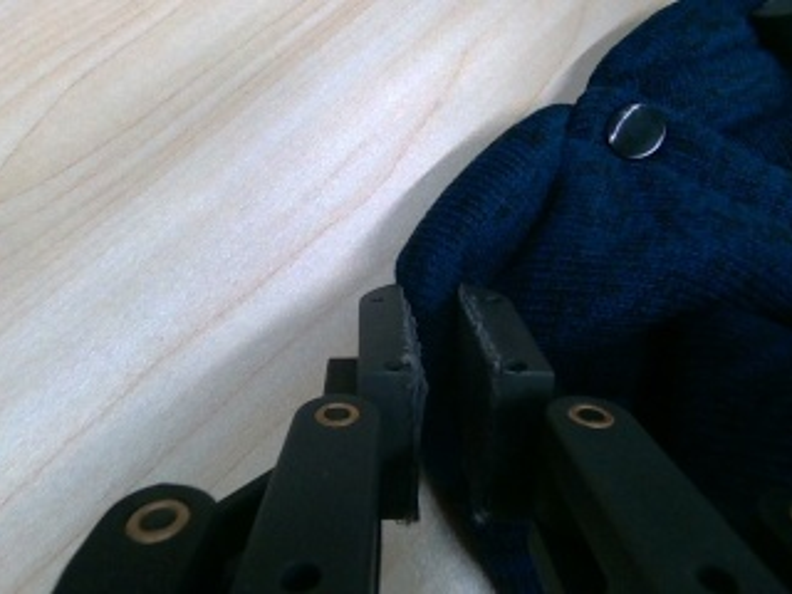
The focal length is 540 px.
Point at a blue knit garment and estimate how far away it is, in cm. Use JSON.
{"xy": [699, 266], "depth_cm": 9.6}
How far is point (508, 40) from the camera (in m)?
0.143
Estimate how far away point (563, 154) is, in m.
0.108
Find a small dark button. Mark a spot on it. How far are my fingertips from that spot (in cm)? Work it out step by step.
Where the fingertips would meet: at (429, 332), depth ~ 11.4 cm
Small dark button: at (637, 129), depth ~ 11.0 cm
Ahead = object depth - fingertip depth = 11.0 - 11.4 = -0.4 cm
Right of the fingertips ~ 4.3 cm
Down from the fingertips ~ -4.2 cm
Distance = sqrt(ahead**2 + right**2 + down**2) = sqrt((-0.4)**2 + 4.3**2 + (-4.2)**2) = 6.0 cm
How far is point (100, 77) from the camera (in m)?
0.124
